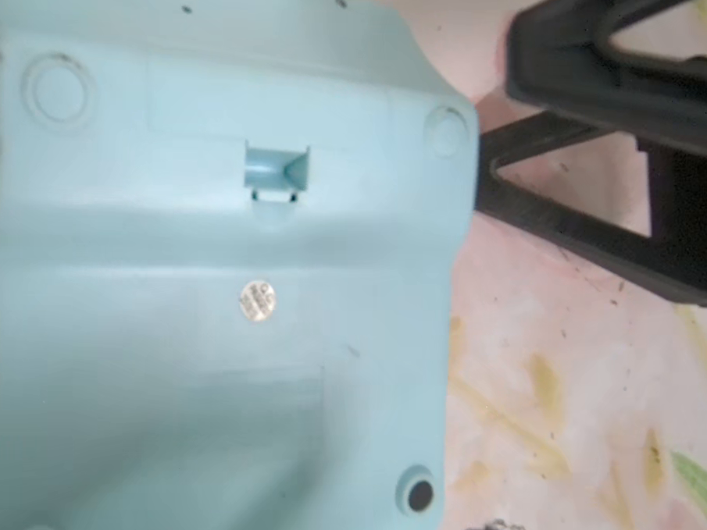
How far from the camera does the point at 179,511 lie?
0.102 meters

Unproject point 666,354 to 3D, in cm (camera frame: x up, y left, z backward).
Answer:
(-3.2, -11.2, -23.6)

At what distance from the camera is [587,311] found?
0.213 m

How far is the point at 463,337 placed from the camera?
0.179 meters

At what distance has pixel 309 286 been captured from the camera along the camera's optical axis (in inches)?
4.59

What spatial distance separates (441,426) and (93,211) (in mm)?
100

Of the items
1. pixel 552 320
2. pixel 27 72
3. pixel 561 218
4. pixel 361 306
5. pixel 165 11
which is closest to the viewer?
pixel 27 72

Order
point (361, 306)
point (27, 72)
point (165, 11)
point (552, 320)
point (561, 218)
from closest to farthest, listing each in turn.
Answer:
point (27, 72), point (165, 11), point (361, 306), point (561, 218), point (552, 320)

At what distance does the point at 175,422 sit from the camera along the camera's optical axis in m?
0.100

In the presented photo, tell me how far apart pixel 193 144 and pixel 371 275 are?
5.1cm

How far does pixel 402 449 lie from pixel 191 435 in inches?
2.15

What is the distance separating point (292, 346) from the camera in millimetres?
114

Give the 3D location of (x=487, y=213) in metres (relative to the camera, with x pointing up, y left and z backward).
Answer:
(0.015, -0.038, -0.178)

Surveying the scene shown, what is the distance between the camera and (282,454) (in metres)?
0.115

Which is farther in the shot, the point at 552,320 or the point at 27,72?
the point at 552,320

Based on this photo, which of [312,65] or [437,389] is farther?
[437,389]

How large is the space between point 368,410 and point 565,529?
4.13 inches

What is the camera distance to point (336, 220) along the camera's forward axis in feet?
0.380

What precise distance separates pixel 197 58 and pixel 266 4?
1.53 inches

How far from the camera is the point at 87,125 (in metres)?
0.084

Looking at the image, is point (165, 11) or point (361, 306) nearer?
point (165, 11)

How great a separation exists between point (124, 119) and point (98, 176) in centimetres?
1.1

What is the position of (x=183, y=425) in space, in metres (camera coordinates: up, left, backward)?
(-0.030, 0.034, -0.101)
